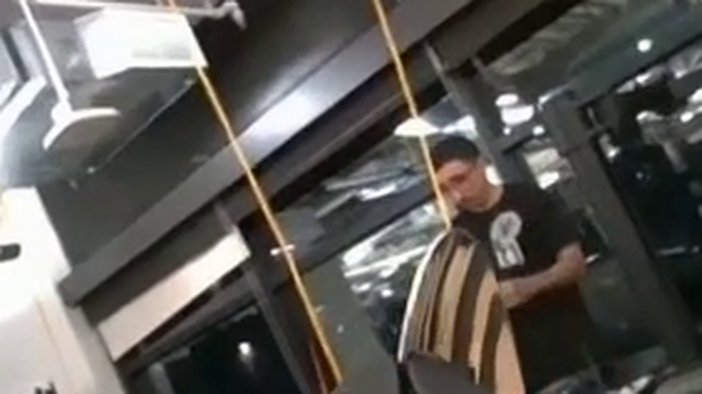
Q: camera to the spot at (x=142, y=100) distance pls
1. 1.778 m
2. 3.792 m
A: 2
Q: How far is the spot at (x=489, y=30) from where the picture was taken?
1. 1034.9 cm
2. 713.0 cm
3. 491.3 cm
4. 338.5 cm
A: 4
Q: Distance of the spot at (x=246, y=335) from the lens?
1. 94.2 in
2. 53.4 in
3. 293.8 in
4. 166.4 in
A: 4
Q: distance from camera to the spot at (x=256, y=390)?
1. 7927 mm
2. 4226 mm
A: 2
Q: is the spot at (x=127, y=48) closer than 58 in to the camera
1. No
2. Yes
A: 1
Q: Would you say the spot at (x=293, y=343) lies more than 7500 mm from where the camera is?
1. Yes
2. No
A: 2
